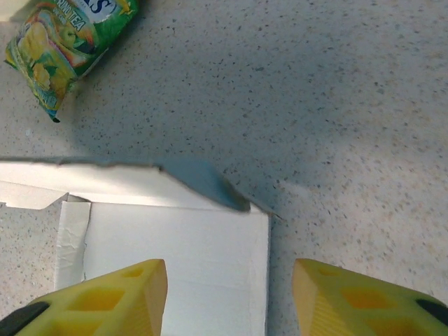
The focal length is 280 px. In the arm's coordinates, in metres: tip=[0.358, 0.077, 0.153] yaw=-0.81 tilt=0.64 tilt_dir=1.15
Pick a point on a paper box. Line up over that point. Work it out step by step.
Paper box: at (171, 210)
Where the gripper would land: (275, 232)
Offset right in the image ≈ -0.097 m
Offset up in the image ≈ 0.019 m
Image right, in the arm's axes = (cos(yaw), sin(yaw)) = (cos(-0.81), sin(-0.81)) = (0.689, -0.724)
Image up, in the arm's axes = (-sin(yaw), cos(yaw)) = (0.724, 0.689)
Move = offset right · image right + offset up · image up = -0.097 · (0.689, -0.724) + 0.019 · (0.724, 0.689) = (-0.053, 0.083) m
New position = tip + move = (0.358, 0.077) + (-0.053, 0.083) = (0.305, 0.160) m
Distance to move = √((-0.053)² + 0.083²) = 0.098 m
Lined up before the move (within 0.02 m)? 0.098 ≥ 0.02, so no
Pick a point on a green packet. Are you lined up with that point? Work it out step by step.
Green packet: at (66, 35)
Where the gripper would land: (275, 232)
Offset right in the image ≈ -0.195 m
Offset up in the image ≈ 0.193 m
Image right, in the arm's axes = (cos(yaw), sin(yaw)) = (cos(-0.81), sin(-0.81)) = (0.689, -0.724)
Image up, in the arm's axes = (-sin(yaw), cos(yaw)) = (0.724, 0.689)
Move = offset right · image right + offset up · image up = -0.195 · (0.689, -0.724) + 0.193 · (0.724, 0.689) = (0.005, 0.274) m
New position = tip + move = (0.358, 0.077) + (0.005, 0.274) = (0.363, 0.351) m
Distance to move = √(0.005² + 0.274²) = 0.274 m
Lined up (within 0.02 m)? 0.274 ≥ 0.02, so no
